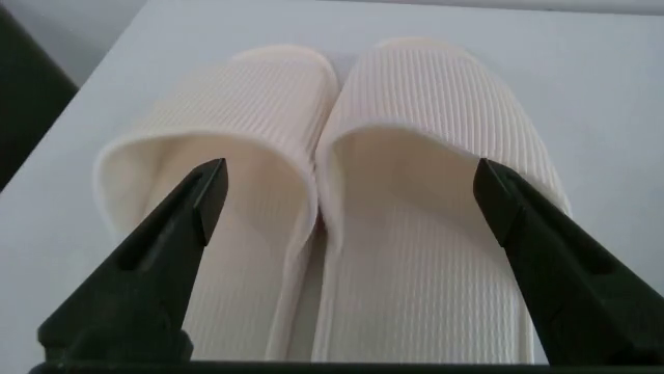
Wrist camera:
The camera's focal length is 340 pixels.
From the camera's viewpoint, the farther of the surface at x=538, y=255 and the surface at x=514, y=78 is the surface at x=514, y=78.
The surface at x=208, y=348 lies at roughly 171 millimetres from the camera.
The surface at x=28, y=330 sits 194 millimetres from the camera.
The estimated distance from the surface at x=538, y=255 to the surface at x=208, y=348 is 156 millimetres.
